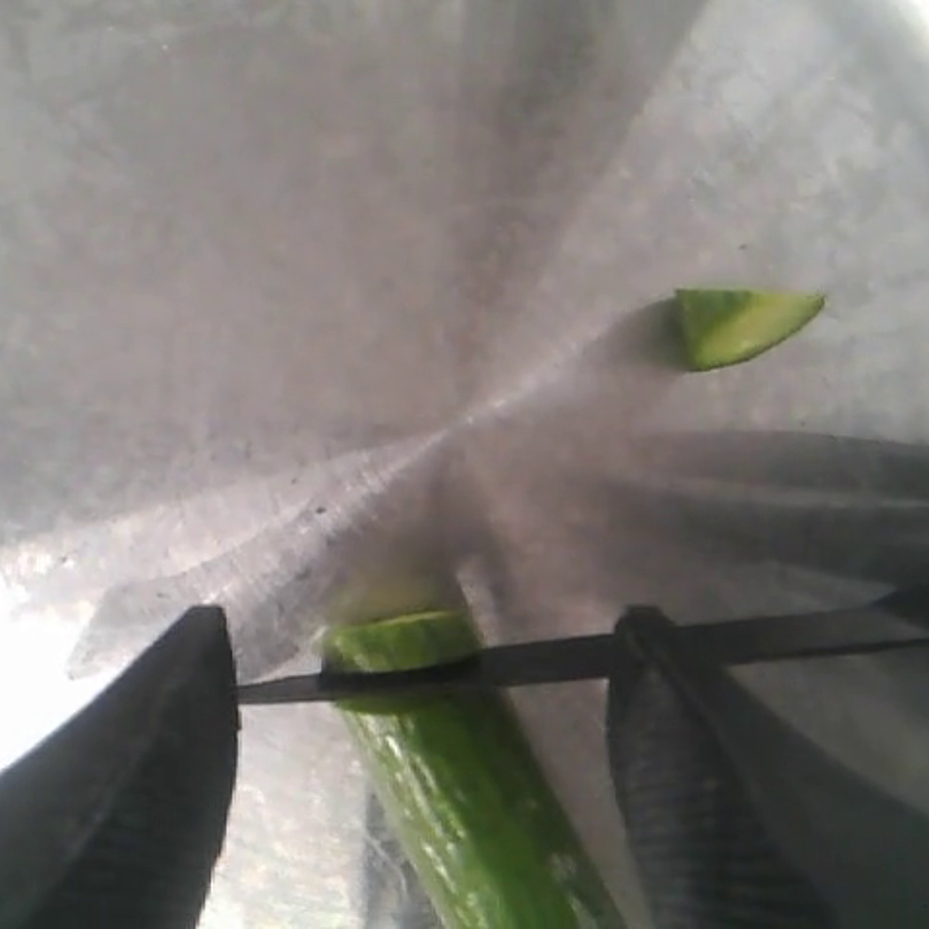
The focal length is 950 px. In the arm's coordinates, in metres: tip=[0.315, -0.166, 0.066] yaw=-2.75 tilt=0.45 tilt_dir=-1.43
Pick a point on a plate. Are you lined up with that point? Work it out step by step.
Plate: pixel (184, 293)
Spot straight below the gripper: (399, 637)
Error right in the picture ≈ -0.036 m
Error up in the picture ≈ 0.057 m
Picture right, in the arm's axes = (cos(yaw), sin(yaw)) = (cos(-2.75), sin(-2.75)) = (-0.924, -0.382)
Picture up, in the arm's axes = (-sin(yaw), cos(yaw)) = (0.382, -0.924)
Move = error right * picture right + error up * picture up = -0.036 * (-0.924, -0.382) + 0.057 * (0.382, -0.924) = (0.055, -0.039) m
Target = tip + move = (0.315, -0.166) + (0.055, -0.039) = (0.370, -0.205) m
Distance to move = sqrt(0.055^2 + (-0.039)^2) = 0.067 m
Lined up (within 0.02 m)? 0.067 >= 0.02, so no
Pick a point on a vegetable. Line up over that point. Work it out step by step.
Vegetable: pixel (448, 775)
Spot straight below the gripper: (399, 637)
Error right in the picture ≈ 0.006 m
Error up in the picture ≈ -0.020 m
Picture right, in the arm's axes = (cos(yaw), sin(yaw)) = (cos(-2.75), sin(-2.75)) = (-0.924, -0.382)
Picture up, in the arm's axes = (-sin(yaw), cos(yaw)) = (0.382, -0.924)
Move = error right * picture right + error up * picture up = 0.006 * (-0.924, -0.382) + (-0.020) * (0.382, -0.924) = (-0.013, 0.016) m
Target = tip + move = (0.315, -0.166) + (-0.013, 0.016) = (0.302, -0.150) m
Distance to move = sqrt((-0.013)^2 + 0.016^2) = 0.021 m
Lined up already (within 0.02 m)? 0.021 >= 0.02, so no
